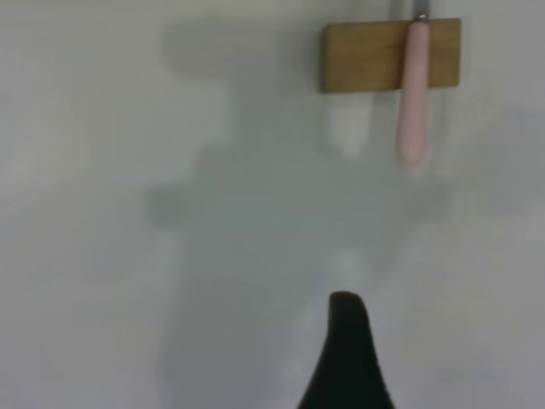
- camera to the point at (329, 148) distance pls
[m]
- 0.281 metres
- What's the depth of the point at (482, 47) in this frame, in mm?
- 271 millimetres
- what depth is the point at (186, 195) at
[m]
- 0.284 metres
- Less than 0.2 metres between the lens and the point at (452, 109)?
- no
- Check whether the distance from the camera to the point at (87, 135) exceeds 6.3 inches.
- yes
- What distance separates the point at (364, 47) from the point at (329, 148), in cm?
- 5.7 centimetres
